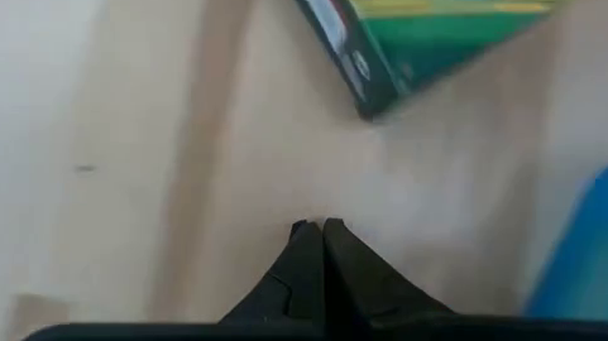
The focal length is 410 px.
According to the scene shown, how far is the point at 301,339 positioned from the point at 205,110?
83 millimetres

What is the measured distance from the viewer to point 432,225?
11.0 cm

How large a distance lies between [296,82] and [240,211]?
1.47 inches

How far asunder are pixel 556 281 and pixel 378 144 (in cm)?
5.9

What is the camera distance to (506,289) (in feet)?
0.367

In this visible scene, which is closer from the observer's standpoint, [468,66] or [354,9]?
[354,9]

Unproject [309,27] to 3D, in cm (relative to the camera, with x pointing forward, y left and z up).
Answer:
(11.2, -0.1, 3.9)

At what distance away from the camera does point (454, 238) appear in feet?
0.363

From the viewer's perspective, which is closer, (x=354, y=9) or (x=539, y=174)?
(x=354, y=9)

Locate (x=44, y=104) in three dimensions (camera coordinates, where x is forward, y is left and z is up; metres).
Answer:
(0.104, 0.069, 0.018)

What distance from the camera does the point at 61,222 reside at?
10.1 cm

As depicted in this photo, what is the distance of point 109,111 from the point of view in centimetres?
10.5

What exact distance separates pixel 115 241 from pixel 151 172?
0.020 metres

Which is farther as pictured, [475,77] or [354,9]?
[475,77]

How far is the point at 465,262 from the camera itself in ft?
0.362

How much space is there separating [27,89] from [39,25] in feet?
0.058

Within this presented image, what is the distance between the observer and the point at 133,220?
0.338 feet

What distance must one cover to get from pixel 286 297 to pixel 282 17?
7.7 cm

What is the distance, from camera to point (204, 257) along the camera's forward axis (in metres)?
0.104

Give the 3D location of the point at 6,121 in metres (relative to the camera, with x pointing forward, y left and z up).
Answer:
(0.102, 0.078, 0.013)

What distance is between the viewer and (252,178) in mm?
107
